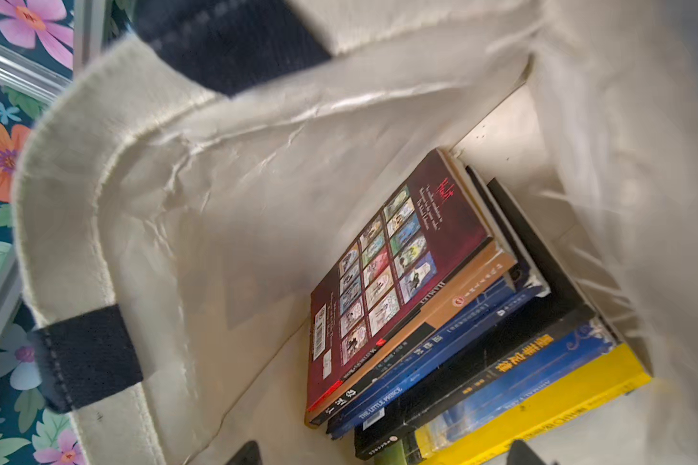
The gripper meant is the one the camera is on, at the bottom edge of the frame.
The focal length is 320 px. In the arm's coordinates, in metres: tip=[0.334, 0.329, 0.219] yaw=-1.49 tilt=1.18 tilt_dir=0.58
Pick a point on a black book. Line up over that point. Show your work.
Black book: pixel (553, 315)
Spot straight below the gripper: (609, 459)
Gap right in the picture: about 0.014 m (measured in the arm's xy plane; from this camera angle, the point appears left of the landing spot)
Gap up in the picture: about 0.071 m
Picture right, in the arm's axes = (cos(yaw), sin(yaw)) = (cos(-1.49), sin(-1.49)) = (0.081, -0.997)
Picture up, in the arm's axes = (-sin(yaw), cos(yaw)) = (0.997, 0.081)
Move = gap right * picture right + gap up * picture up = 0.014 * (0.081, -0.997) + 0.071 * (0.997, 0.081) = (0.072, -0.008) m
Goal = tip + move = (0.334, 0.329) + (0.072, -0.008) = (0.406, 0.321) m
Distance to move = sqrt(0.072^2 + (-0.008)^2) = 0.072 m
Lined up before moving (within 0.02 m)? 0.072 >= 0.02, so no
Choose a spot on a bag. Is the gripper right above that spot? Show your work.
Bag: pixel (195, 199)
Spot straight below the gripper: (609, 459)
Gap right in the picture: about -0.083 m
Gap up in the picture: about 0.114 m
Picture right, in the arm's axes = (cos(yaw), sin(yaw)) = (cos(-1.49), sin(-1.49)) = (0.081, -0.997)
Picture up, in the arm's axes = (-sin(yaw), cos(yaw)) = (0.997, 0.081)
Move = gap right * picture right + gap up * picture up = -0.083 * (0.081, -0.997) + 0.114 * (0.997, 0.081) = (0.107, 0.092) m
Goal = tip + move = (0.334, 0.329) + (0.107, 0.092) = (0.441, 0.421) m
Distance to move = sqrt(0.107^2 + 0.092^2) = 0.141 m
Lined up (within 0.02 m)? 0.141 >= 0.02, so no
